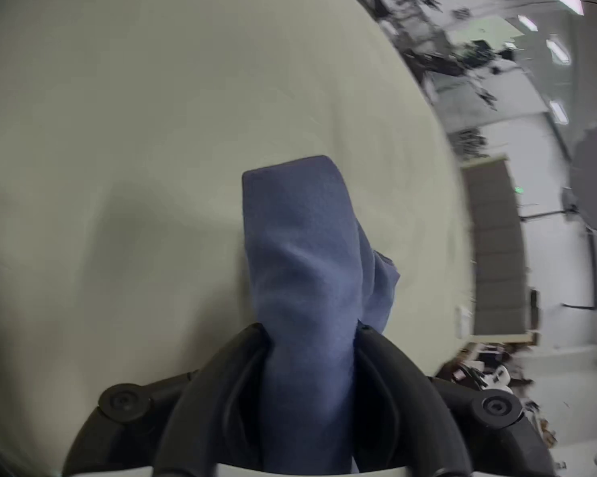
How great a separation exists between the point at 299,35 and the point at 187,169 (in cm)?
28.2

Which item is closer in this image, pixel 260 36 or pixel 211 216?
pixel 211 216

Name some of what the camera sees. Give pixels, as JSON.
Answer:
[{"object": "shirt", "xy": [305, 307]}]

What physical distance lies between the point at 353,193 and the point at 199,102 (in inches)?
8.05

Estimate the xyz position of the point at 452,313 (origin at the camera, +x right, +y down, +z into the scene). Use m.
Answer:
(0.505, 0.264, 0.619)

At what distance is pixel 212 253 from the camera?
0.155 metres

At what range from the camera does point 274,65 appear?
21.0 cm

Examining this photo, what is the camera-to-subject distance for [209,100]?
159 millimetres

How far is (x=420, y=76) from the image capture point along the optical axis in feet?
5.917

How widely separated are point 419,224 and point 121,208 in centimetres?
49.0

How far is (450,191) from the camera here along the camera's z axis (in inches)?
30.44

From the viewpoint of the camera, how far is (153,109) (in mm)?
128

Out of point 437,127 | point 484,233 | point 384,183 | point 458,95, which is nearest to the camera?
point 384,183

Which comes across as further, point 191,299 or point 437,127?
point 437,127

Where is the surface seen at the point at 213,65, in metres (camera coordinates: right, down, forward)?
(-0.082, -0.157, 0.161)

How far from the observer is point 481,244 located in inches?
42.65

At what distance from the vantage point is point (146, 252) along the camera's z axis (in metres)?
0.125

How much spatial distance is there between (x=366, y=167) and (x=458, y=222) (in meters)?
0.780
